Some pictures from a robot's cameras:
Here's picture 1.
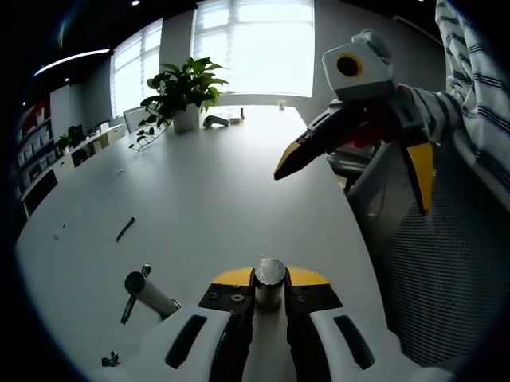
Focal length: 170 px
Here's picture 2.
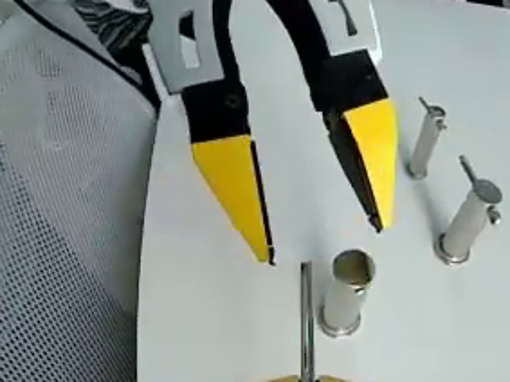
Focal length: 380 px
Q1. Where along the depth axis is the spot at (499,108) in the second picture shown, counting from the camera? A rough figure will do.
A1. 0.3m

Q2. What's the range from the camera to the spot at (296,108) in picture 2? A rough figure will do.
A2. 0.3m

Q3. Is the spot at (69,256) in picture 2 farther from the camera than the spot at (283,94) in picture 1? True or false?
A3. False

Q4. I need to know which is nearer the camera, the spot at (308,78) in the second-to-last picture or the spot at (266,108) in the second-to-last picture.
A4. The spot at (266,108) in the second-to-last picture

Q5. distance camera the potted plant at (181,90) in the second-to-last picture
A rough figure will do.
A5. 0.5m

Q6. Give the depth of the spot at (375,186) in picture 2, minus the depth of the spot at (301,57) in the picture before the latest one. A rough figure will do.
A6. -1.5m

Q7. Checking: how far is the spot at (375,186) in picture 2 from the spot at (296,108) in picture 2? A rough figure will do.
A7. 0.2m

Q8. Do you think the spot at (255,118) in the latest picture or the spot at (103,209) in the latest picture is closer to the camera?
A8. The spot at (103,209) in the latest picture

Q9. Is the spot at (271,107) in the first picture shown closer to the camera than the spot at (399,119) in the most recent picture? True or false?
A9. False

